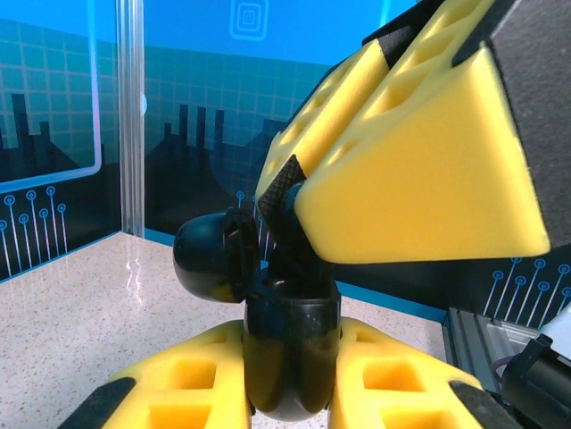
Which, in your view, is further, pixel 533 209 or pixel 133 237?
pixel 133 237

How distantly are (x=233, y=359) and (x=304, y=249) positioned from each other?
1.15 inches

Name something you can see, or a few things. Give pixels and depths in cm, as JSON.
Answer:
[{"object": "open black charging case", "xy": [290, 335], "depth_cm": 7.0}]

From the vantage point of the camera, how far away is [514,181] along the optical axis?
53 mm

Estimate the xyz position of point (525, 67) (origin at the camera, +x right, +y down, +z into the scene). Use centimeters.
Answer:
(3.6, -2.2, 5.2)

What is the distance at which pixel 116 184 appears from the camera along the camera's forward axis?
2.603 ft

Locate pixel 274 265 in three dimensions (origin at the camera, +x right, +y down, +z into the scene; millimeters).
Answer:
(-3, 13, 85)

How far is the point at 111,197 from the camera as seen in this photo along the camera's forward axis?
78.8cm

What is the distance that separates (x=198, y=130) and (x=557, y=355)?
680 mm

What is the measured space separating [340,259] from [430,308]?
689 millimetres

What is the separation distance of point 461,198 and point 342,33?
2.066 feet

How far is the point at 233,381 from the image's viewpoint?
7.0cm

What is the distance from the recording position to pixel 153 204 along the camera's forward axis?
830 millimetres

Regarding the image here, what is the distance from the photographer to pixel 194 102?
28.50 inches

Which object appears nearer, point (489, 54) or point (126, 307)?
point (489, 54)

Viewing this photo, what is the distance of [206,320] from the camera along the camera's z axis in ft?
1.774

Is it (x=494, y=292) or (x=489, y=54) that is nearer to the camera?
(x=489, y=54)

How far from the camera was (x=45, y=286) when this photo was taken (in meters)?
0.571
